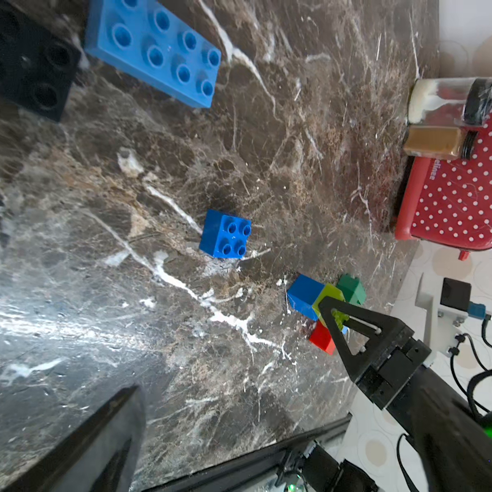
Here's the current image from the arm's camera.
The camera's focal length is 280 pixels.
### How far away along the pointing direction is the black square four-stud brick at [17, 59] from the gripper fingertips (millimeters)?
62 mm

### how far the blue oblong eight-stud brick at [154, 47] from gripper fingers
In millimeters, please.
159 mm

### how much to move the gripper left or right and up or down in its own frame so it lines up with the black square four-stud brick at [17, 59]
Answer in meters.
Left: 0.099 m / up: 0.100 m

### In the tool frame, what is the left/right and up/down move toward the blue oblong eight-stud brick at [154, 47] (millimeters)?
Left: 60 mm / up: 109 mm

